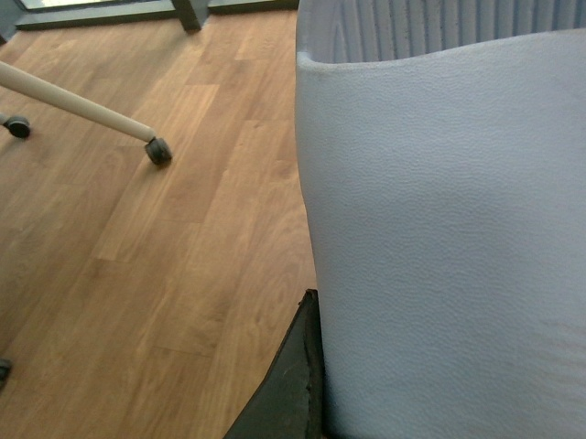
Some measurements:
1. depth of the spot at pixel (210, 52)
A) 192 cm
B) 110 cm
B)
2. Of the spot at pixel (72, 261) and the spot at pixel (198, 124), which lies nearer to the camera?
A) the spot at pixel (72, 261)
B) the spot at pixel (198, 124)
A)
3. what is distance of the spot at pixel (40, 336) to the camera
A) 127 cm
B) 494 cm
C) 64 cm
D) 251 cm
C)
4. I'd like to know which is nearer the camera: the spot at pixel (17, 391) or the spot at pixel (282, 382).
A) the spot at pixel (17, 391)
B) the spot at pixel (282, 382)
B)
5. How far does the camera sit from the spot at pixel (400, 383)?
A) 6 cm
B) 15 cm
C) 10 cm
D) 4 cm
A)
